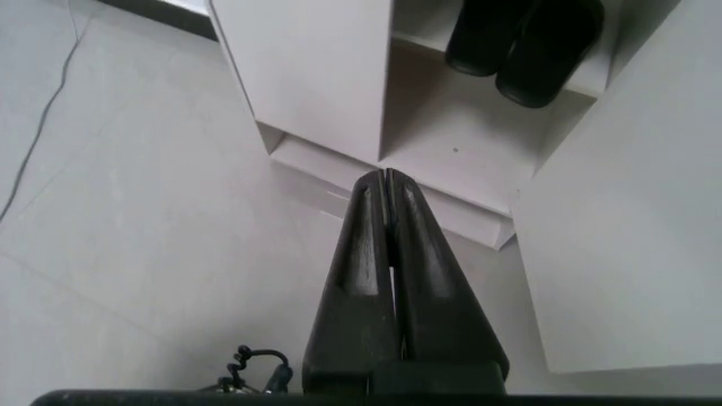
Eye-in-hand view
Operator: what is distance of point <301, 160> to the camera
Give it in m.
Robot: About 0.794 meters.
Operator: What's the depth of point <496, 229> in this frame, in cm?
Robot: About 73.8 centimeters.
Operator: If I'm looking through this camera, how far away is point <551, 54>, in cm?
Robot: About 43.1 centimeters.
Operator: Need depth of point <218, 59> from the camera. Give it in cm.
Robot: About 94.4 centimeters.
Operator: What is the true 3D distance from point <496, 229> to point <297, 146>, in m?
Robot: About 0.454 meters.
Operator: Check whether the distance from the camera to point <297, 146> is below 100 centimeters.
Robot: Yep.
